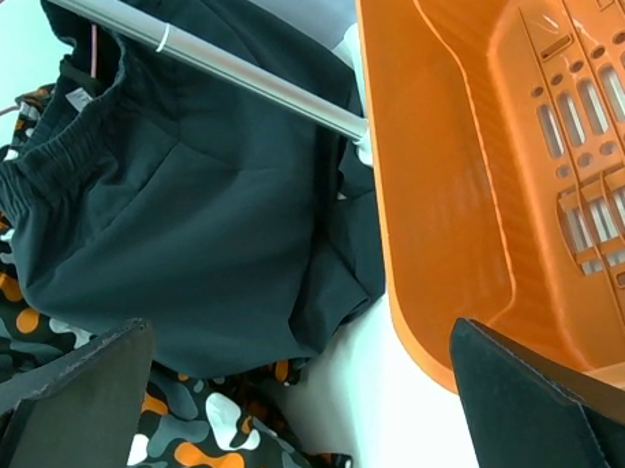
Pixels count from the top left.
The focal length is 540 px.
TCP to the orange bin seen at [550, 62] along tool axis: 30 centimetres.
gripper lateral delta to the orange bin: 19 centimetres to the right.
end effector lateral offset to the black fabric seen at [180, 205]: 10 centimetres to the left.
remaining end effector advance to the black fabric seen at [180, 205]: 23 centimetres.
